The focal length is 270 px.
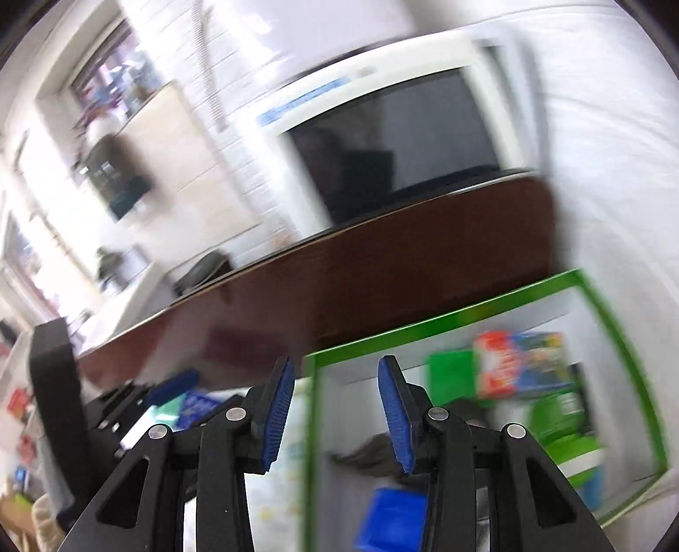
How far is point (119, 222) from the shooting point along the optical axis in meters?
0.675

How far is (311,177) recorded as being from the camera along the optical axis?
0.664 feet

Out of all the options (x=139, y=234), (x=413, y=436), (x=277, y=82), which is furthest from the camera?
(x=139, y=234)

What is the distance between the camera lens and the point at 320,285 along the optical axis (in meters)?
0.208

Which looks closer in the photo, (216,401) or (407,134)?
(407,134)

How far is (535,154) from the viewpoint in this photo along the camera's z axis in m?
0.169

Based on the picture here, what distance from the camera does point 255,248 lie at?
0.789 metres

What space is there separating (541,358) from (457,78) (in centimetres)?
23.8

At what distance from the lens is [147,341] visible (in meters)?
0.263

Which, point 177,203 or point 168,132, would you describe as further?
point 177,203

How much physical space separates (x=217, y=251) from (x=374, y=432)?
0.531 meters

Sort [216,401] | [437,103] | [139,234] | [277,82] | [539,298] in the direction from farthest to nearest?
[139,234] → [277,82] → [216,401] → [539,298] → [437,103]

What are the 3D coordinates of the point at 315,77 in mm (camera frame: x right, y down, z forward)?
(-18, -154, 166)

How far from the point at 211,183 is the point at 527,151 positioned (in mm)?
715

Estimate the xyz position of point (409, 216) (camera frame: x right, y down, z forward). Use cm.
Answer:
(4.6, -4.0, 17.2)

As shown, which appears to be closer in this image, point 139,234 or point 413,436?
point 413,436

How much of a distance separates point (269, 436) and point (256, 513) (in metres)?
0.230

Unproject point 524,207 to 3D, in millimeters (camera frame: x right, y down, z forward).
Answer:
(135, -53, 161)

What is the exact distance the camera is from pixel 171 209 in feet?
2.232

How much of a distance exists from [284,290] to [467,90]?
0.727 ft

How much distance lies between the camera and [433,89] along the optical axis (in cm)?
16.3

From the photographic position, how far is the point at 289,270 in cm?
20.0

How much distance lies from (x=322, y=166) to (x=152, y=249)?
0.832 metres
